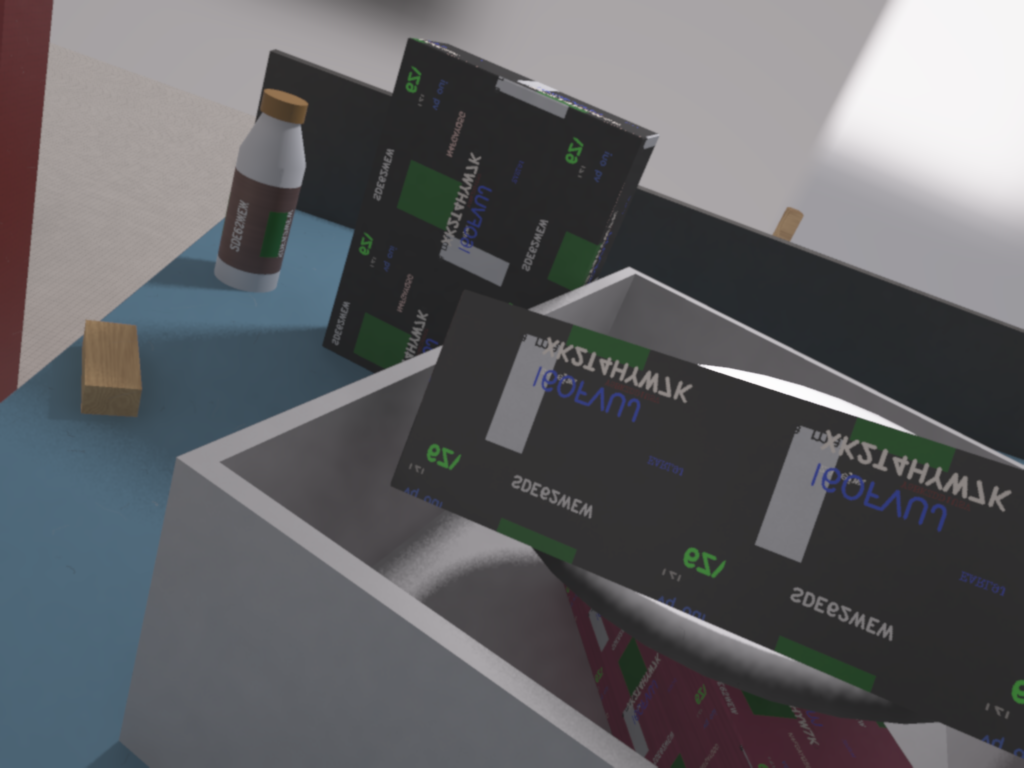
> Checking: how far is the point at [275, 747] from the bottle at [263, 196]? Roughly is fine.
419 millimetres
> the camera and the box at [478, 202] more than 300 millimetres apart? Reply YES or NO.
YES
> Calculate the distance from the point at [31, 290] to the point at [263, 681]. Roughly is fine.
2291 millimetres
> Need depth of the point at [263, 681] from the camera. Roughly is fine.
227 millimetres
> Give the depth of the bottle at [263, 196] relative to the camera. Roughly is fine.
560 millimetres
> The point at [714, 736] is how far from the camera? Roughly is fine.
280 millimetres
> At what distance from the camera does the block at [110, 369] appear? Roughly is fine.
419 millimetres
